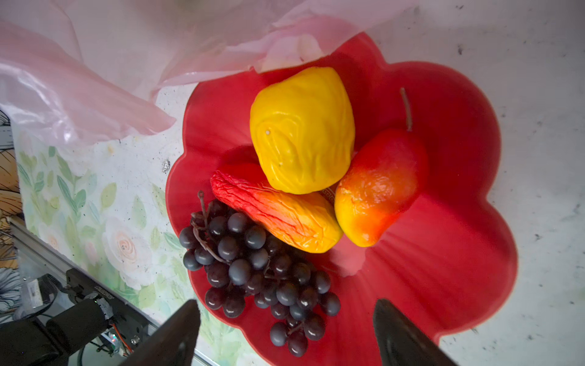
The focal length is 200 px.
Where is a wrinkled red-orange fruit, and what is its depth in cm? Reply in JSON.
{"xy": [275, 218], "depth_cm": 16.2}
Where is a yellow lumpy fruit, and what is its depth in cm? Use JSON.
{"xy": [301, 130], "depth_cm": 11.2}
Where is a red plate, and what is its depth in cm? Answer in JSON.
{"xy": [443, 253], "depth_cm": 13.9}
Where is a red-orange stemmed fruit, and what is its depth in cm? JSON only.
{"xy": [379, 187], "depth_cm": 12.6}
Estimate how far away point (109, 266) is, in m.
0.34
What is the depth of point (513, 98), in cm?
13.6
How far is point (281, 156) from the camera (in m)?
0.12
